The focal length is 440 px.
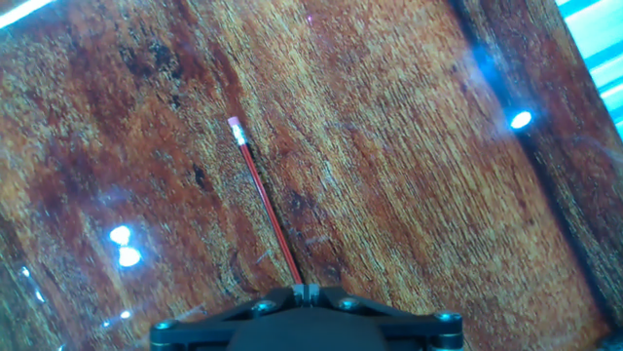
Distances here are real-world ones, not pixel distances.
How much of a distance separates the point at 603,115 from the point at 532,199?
0.073 m

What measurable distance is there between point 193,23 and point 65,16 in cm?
9.1

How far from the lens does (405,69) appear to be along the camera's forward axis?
0.304 m

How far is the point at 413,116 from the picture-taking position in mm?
306

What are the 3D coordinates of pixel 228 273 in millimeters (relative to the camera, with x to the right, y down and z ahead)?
(-62, 74, 319)

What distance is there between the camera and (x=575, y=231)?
308 mm

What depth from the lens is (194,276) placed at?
32.0 centimetres

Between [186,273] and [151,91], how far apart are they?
133mm

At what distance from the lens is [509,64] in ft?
0.987

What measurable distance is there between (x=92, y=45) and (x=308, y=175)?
0.177 metres

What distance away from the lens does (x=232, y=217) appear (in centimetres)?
31.7

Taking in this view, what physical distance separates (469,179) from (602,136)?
3.67 inches

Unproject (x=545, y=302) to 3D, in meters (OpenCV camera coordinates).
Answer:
(0.163, 0.093, 0.312)

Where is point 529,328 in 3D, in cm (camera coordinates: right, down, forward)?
(15.2, 11.1, 31.4)

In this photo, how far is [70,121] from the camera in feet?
1.039

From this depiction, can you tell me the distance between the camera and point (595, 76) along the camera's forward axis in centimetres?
29.9

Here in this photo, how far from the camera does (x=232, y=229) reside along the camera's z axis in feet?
1.040
